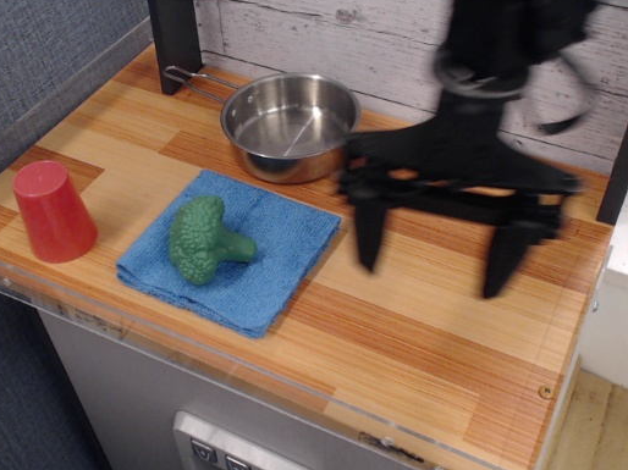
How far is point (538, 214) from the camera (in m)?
0.31
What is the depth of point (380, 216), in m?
0.33
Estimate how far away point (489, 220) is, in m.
0.32
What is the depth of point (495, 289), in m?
0.34
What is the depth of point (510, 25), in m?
0.25
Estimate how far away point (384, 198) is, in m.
0.32
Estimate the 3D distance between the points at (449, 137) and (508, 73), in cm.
3.4
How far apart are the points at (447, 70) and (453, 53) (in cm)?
0.7
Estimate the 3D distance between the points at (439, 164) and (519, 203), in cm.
4.1
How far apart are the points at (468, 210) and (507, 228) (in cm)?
1.9
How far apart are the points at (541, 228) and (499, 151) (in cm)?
3.8
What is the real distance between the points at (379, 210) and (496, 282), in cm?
6.4
